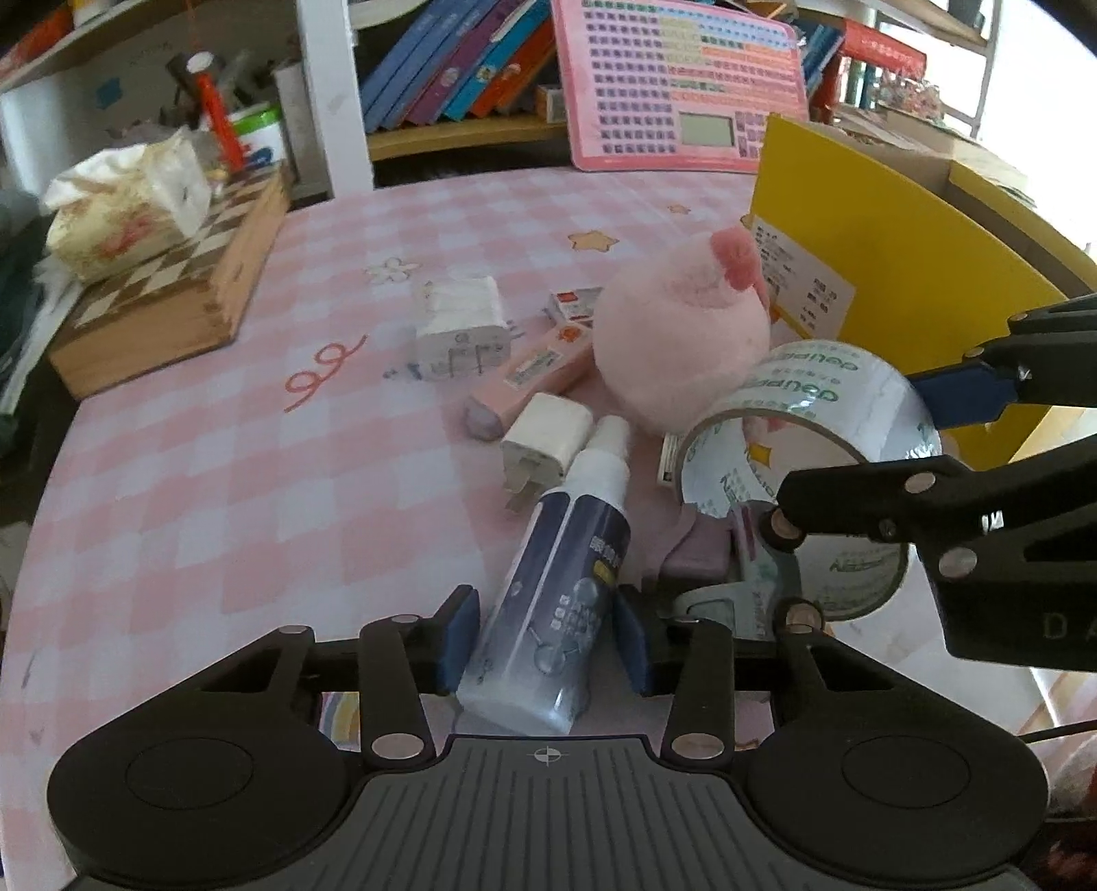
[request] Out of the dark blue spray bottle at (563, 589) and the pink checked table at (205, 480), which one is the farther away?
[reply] pink checked table
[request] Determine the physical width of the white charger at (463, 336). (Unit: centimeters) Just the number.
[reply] 4.2
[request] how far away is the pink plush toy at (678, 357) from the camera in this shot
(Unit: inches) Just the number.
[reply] 6.8
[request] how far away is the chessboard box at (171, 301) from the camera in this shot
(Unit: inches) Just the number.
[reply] 9.2
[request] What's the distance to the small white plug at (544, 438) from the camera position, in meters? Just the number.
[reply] 0.183
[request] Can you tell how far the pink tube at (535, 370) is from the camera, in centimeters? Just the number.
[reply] 22.1
